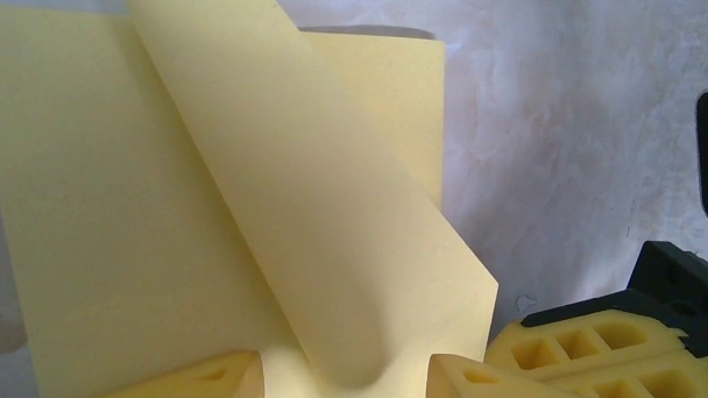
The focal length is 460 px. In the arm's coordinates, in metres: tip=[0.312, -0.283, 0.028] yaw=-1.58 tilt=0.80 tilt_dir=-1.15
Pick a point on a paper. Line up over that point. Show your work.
Paper: at (140, 281)
Where the gripper would land: (320, 362)
Gap right in the image ≈ -0.034 m
Gap up in the image ≈ 0.024 m
Image right, in the arm's axes = (cos(yaw), sin(yaw)) = (cos(-1.58), sin(-1.58)) = (-0.009, -1.000)
Image up, in the arm's axes = (-sin(yaw), cos(yaw)) = (1.000, -0.009)
Move = gap right × image right + gap up × image up = -0.034 × (-0.009, -1.000) + 0.024 × (1.000, -0.009) = (0.024, 0.034) m
Target = tip + move = (0.312, -0.283) + (0.024, 0.034) = (0.336, -0.249) m
Length of the move = √(0.024² + 0.034²) = 0.042 m
Lined up already (within 0.02 m)? 0.042 ≥ 0.02, so no
